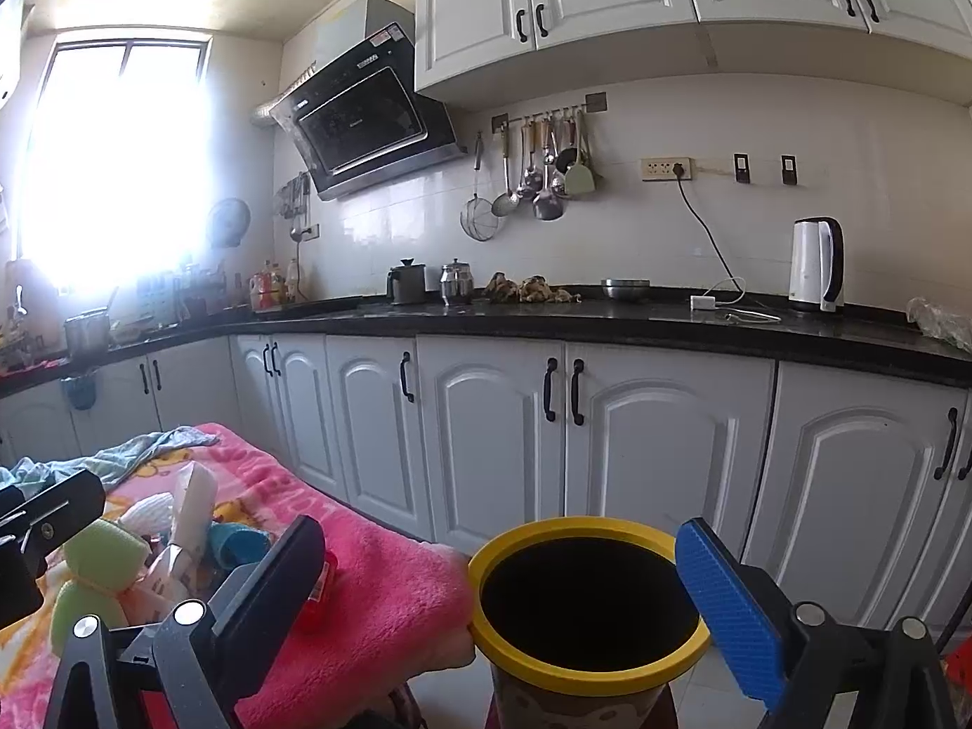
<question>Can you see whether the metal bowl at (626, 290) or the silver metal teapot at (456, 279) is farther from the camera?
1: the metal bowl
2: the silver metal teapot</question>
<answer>2</answer>
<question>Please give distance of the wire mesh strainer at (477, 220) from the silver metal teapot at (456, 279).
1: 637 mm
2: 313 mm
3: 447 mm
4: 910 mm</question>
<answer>2</answer>
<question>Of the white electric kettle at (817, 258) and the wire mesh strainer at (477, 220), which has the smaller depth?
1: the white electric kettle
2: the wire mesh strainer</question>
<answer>1</answer>
